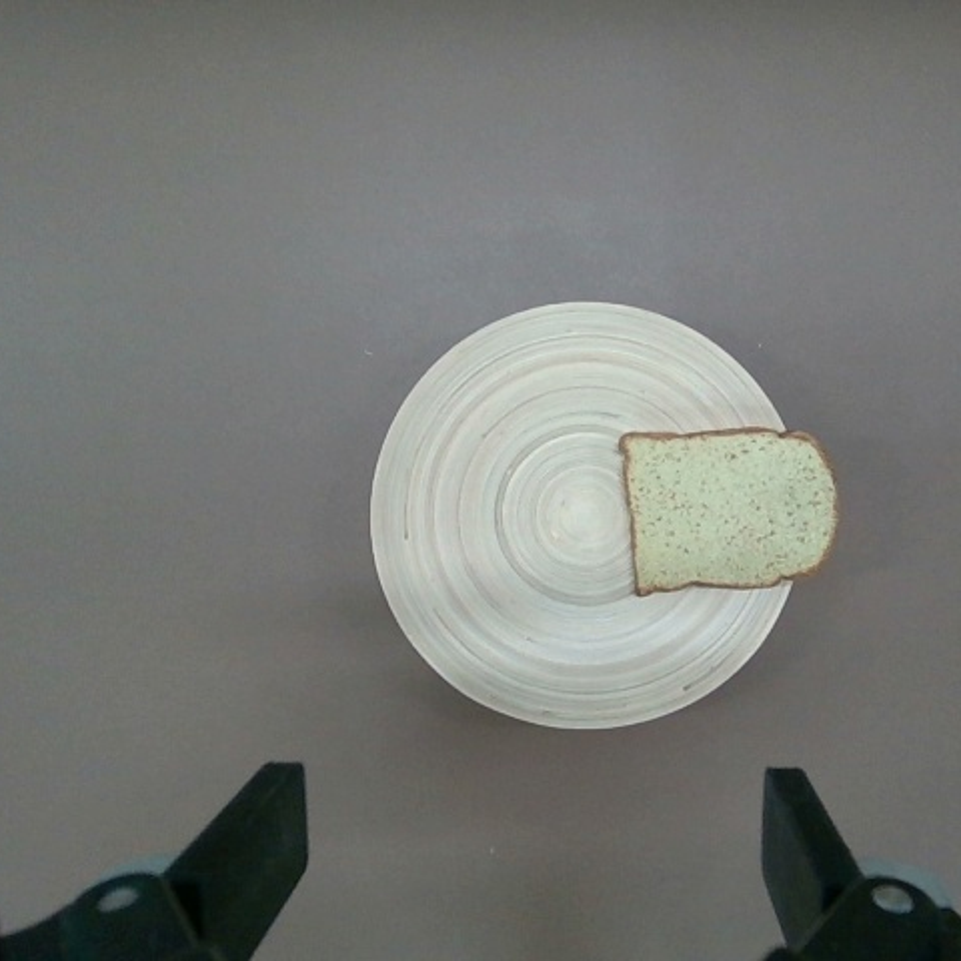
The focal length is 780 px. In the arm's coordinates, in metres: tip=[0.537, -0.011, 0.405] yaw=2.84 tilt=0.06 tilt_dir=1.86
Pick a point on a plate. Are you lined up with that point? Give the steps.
Plate: at (497, 495)
Where the gripper would land: (555, 500)
Offset right in the image ≈ -0.041 m
Offset up in the image ≈ 0.005 m
Image right, in the arm's axes = (cos(yaw), sin(yaw)) = (cos(2.84), sin(2.84)) = (-0.955, 0.297)
Image up, in the arm's axes = (-sin(yaw), cos(yaw)) = (-0.297, -0.955)
Move = offset right × image right + offset up × image up = -0.041 × (-0.955, 0.297) + 0.005 × (-0.297, -0.955) = (0.038, -0.017) m
Target = tip + move = (0.537, -0.011) + (0.038, -0.017) = (0.575, -0.028) m
Distance to move = √(0.038² + (-0.017)²) = 0.042 m
Lined up (within 0.02 m)? 0.042 ≥ 0.02, so no
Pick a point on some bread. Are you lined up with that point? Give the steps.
Bread: at (733, 509)
Where the gripper would land: (555, 500)
Offset right in the image ≈ 0.122 m
Offset up in the image ≈ -0.004 m
Image right, in the arm's axes = (cos(yaw), sin(yaw)) = (cos(2.84), sin(2.84)) = (-0.955, 0.297)
Image up, in the arm's axes = (-sin(yaw), cos(yaw)) = (-0.297, -0.955)
Move = offset right × image right + offset up × image up = 0.122 × (-0.955, 0.297) + (-0.004) × (-0.297, -0.955) = (-0.115, 0.040) m
Target = tip + move = (0.537, -0.011) + (-0.115, 0.040) = (0.422, 0.029) m
Distance to move = √((-0.115)² + 0.040²) = 0.122 m
Lined up (within 0.02 m)? 0.122 ≥ 0.02, so no
